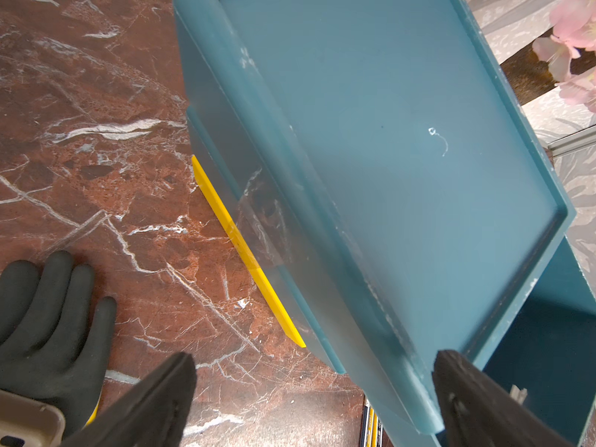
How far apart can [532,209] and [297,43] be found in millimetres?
179

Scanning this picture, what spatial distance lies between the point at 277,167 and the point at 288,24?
0.067 metres

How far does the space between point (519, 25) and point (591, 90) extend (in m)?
0.298

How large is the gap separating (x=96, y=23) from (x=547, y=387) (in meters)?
0.548

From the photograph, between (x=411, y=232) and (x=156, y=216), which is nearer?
(x=411, y=232)

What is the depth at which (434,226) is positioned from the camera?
0.127m

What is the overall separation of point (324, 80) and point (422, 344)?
124 millimetres

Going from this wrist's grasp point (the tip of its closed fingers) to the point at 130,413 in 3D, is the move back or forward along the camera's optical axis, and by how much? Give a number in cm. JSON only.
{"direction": "back", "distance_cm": 2.7}

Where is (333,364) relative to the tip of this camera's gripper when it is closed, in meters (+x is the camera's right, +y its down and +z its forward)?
(0.020, 0.043, 0.080)

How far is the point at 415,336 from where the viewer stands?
0.111 m

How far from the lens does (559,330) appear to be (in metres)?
0.200

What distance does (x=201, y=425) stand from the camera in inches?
10.52

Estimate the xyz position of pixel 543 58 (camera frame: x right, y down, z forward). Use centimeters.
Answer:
(21.2, -13.4, 20.2)

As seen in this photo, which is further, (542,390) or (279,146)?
(542,390)

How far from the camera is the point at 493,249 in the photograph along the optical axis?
13.9cm

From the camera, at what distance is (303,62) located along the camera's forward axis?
116mm

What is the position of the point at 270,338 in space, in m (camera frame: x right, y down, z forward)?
(-0.033, 0.130, 0.304)

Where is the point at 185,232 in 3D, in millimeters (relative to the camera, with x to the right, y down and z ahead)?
(-128, 9, 296)

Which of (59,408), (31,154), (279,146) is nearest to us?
(279,146)

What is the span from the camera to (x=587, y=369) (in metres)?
0.166

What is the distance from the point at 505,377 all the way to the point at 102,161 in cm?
43.1

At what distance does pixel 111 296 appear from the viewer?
26.3 cm

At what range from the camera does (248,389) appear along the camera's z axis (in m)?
0.288

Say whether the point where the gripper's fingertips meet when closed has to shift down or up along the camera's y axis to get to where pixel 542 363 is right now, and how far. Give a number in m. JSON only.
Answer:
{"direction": "down", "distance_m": 0.054}

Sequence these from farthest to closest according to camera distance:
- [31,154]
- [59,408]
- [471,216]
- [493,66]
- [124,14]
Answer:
1. [124,14]
2. [31,154]
3. [59,408]
4. [493,66]
5. [471,216]

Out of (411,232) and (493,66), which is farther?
(493,66)

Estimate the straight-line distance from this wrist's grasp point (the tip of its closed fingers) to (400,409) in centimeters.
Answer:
5.3
